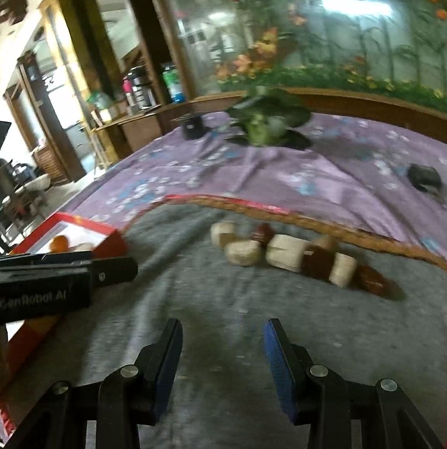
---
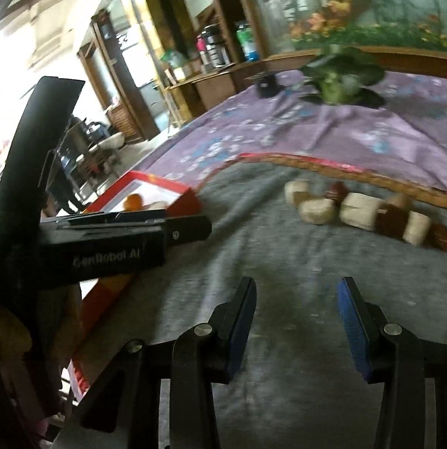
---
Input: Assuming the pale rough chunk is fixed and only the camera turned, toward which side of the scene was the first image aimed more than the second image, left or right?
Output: right
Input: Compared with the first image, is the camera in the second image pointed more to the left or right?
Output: left
